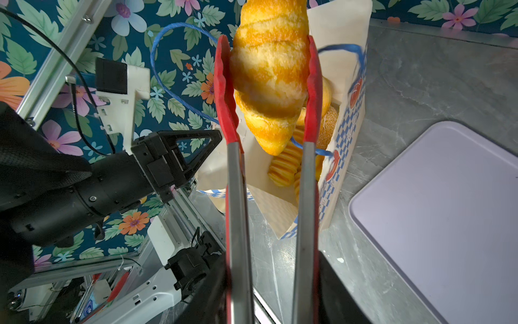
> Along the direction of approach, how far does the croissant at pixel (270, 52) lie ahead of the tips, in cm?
Approx. 7.0 centimetres.
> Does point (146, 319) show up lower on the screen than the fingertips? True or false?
True.
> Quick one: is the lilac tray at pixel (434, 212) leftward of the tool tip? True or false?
False.
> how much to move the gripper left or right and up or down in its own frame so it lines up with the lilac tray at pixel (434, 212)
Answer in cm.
Right 30.9 centimetres / down 15.3 centimetres.
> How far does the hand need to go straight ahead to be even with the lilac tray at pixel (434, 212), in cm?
Approx. 19.5 centimetres.
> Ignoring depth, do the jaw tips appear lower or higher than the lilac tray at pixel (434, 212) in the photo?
Lower.
